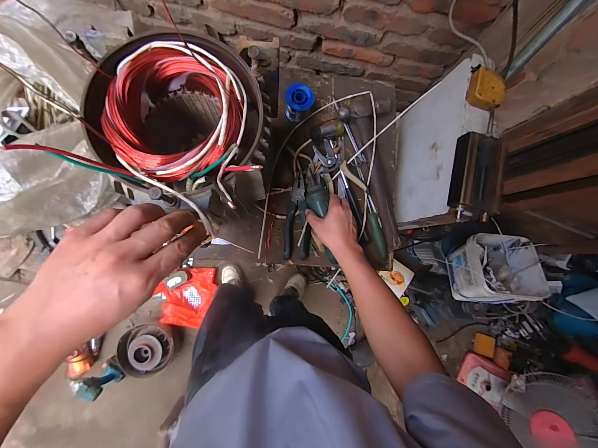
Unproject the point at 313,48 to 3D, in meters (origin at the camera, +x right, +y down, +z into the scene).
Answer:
(0.045, -0.548, 0.791)

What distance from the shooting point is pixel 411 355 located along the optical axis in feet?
1.21

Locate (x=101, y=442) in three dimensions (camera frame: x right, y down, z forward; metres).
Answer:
(-0.973, 1.081, 1.252)

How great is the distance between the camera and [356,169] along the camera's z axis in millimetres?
606

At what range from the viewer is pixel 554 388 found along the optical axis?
973mm

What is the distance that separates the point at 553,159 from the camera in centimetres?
72.9

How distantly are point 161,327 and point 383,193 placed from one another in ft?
3.97

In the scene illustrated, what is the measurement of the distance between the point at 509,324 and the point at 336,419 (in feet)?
4.89

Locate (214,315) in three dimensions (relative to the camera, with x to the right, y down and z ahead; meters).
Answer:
(-0.227, 0.245, 0.679)

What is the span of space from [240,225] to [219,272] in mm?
851

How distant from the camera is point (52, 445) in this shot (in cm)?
123.3

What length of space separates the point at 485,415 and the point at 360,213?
0.38 meters

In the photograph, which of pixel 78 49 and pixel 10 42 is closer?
pixel 78 49

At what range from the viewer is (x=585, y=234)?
0.85 meters

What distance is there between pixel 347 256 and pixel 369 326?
0.12 m

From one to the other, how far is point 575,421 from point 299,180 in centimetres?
135.7

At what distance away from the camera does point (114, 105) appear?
307 mm

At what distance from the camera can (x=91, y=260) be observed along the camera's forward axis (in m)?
0.20

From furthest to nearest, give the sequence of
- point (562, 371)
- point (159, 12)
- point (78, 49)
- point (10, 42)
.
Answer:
point (562, 371)
point (159, 12)
point (10, 42)
point (78, 49)

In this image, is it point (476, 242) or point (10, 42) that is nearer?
point (10, 42)

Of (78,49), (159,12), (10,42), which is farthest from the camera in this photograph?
(159,12)

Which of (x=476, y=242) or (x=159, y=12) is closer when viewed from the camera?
(x=159, y=12)

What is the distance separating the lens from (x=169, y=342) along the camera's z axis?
4.004 ft
